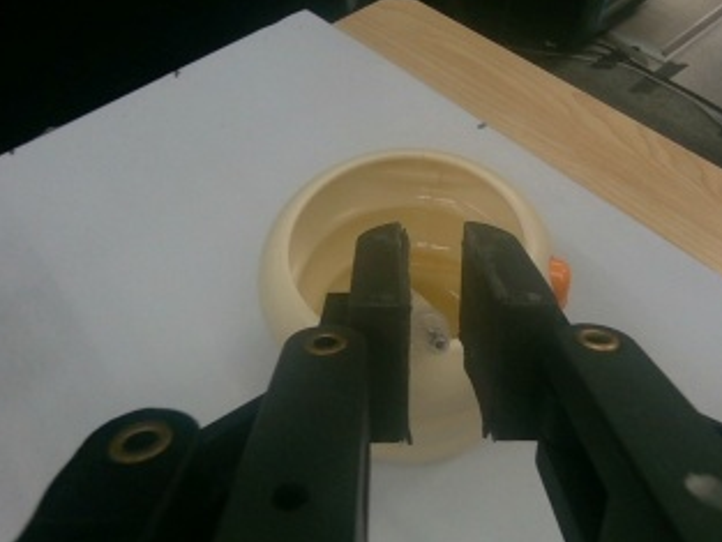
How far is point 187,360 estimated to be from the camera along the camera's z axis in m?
0.258

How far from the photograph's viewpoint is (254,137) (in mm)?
347

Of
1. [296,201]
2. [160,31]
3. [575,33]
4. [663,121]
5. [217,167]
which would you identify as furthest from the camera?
[575,33]

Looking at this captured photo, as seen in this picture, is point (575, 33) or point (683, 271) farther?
point (575, 33)

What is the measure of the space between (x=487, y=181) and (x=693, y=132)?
1.661 meters

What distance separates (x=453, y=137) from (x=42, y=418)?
0.279m

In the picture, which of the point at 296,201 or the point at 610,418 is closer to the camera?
the point at 610,418

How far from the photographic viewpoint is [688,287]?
257mm

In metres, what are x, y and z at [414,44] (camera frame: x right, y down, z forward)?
(0.046, -0.192, 0.423)

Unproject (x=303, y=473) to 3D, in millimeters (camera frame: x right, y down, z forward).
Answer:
(-6, 21, 53)

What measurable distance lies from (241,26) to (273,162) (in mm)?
210

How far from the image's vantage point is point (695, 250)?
294 millimetres

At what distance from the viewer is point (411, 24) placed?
17.39 inches

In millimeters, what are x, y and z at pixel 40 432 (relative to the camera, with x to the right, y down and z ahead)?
(-150, 76, 245)

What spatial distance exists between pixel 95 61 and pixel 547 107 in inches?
14.37

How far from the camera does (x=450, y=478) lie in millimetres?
216

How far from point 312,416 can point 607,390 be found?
0.122 ft

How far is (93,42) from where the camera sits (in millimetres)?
416

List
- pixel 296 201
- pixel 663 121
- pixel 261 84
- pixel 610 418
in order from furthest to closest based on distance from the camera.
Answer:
pixel 663 121
pixel 261 84
pixel 296 201
pixel 610 418

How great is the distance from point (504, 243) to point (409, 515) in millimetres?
156

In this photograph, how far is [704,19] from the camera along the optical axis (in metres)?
1.787

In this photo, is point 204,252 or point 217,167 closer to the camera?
point 204,252

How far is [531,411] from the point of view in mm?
78
